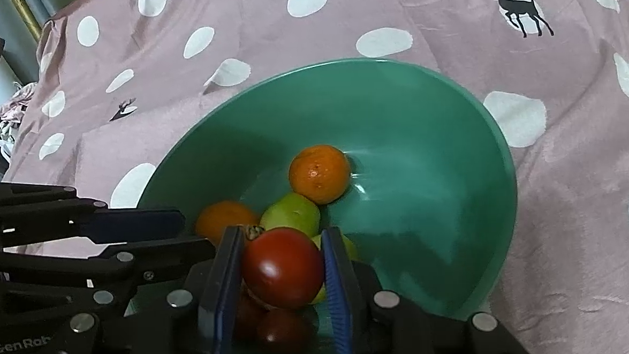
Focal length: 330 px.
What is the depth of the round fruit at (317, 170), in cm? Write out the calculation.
True span ≈ 4.1 cm
Opposite edges: (294, 158), (347, 187)
Span in the image = √((347 - 294)² + (187 - 158)²) = 60 px
Distance = focal length · true span / span in the image = 330 · 4.1 / 60 = 22.5 cm
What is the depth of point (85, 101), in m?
0.593
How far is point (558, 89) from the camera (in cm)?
23.0
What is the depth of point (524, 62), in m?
0.268
